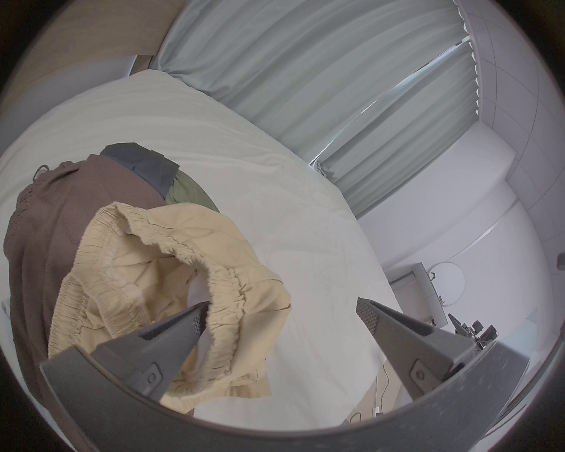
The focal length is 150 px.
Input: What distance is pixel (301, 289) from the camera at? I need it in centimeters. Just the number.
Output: 35.5
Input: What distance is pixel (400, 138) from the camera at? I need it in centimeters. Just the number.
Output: 120.5
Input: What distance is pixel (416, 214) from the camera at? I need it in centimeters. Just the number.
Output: 162.7
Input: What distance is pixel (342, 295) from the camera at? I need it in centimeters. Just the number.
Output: 45.9
